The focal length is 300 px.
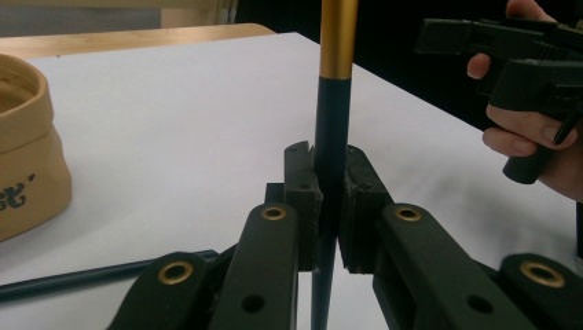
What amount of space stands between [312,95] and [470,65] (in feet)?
0.642

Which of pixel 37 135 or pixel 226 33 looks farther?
pixel 226 33

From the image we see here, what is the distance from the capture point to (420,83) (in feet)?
3.077

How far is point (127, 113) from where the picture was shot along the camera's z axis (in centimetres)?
26.7

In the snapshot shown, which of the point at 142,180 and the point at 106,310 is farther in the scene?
the point at 142,180

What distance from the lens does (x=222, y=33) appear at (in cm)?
52.3

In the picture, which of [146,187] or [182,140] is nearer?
[146,187]

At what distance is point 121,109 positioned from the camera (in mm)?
269

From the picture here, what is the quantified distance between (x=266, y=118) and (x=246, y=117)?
21mm

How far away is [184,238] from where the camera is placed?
18.9cm

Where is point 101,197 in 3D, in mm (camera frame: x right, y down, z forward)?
(-126, 21, 196)

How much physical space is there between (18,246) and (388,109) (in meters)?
0.396

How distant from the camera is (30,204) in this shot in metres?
0.155

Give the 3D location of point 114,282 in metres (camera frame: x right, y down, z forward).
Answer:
(-0.095, 0.063, 0.159)

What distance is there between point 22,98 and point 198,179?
0.369 ft

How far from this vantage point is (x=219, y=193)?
0.739 feet

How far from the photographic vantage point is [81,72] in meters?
0.296

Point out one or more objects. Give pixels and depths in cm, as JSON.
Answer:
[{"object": "dark pencil", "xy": [332, 138], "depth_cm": 6.9}]
